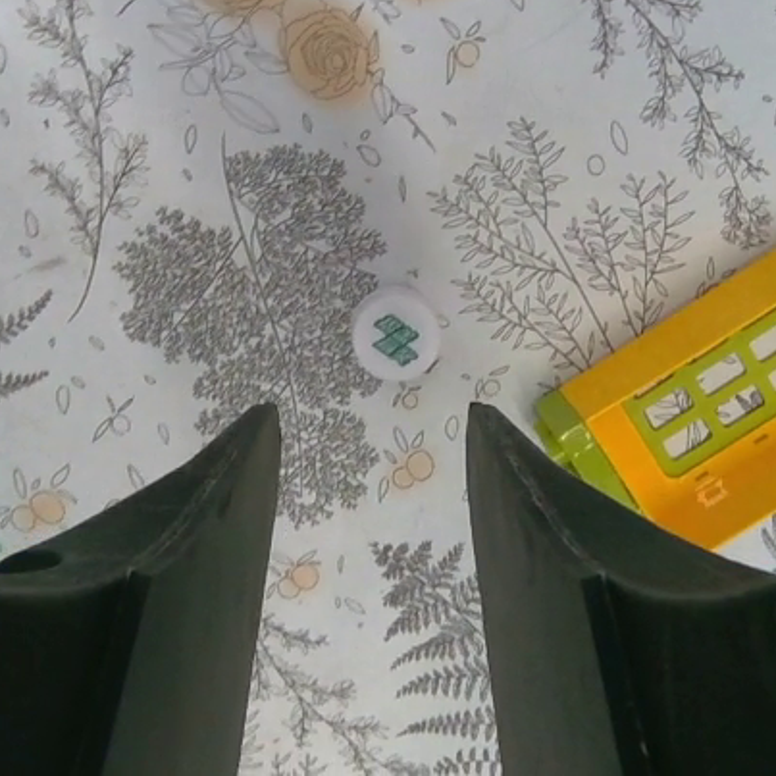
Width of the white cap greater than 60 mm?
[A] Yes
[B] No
[B] No

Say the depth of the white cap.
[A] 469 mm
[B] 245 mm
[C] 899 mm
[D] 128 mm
[B] 245 mm

